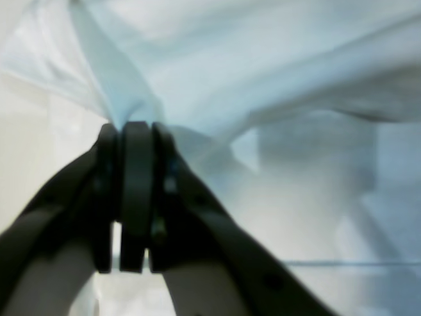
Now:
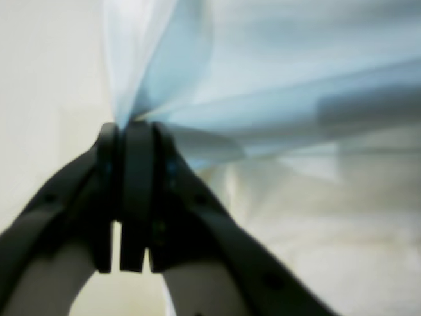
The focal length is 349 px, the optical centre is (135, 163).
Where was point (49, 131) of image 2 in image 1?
out of view
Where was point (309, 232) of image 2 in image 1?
out of view
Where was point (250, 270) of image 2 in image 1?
on the gripper
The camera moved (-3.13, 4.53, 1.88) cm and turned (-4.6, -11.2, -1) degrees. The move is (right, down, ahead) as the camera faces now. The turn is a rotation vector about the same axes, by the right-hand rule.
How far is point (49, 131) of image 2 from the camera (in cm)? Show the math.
Match in image 1: out of view, so can't triangulate
Depth ≈ 19.9 cm
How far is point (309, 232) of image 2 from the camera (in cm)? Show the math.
Match in image 1: out of view, so can't triangulate
Depth ≈ 15.4 cm
